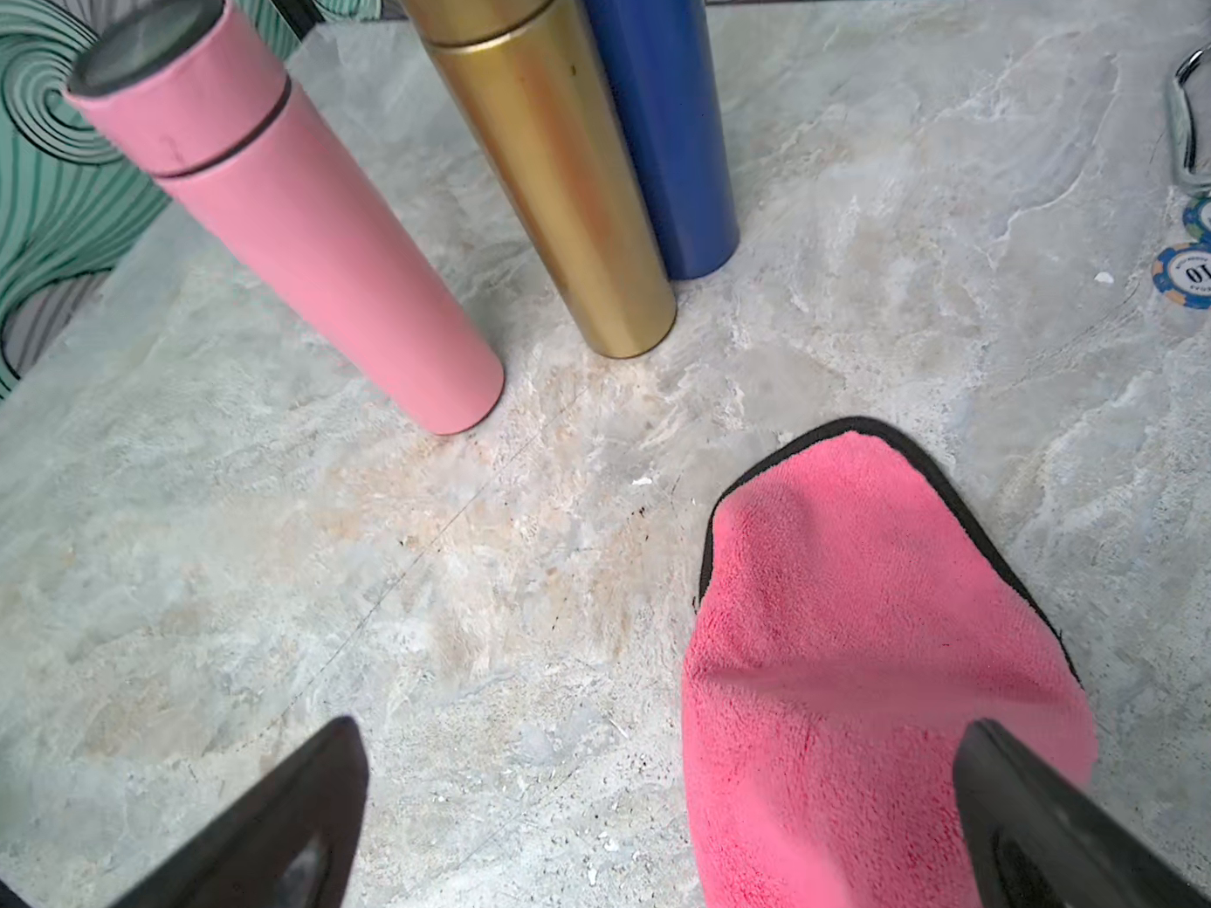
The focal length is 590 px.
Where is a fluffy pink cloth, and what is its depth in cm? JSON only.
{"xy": [868, 637], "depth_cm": 24.7}
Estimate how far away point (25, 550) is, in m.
0.432
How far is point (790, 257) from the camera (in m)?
0.383
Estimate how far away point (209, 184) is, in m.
0.221
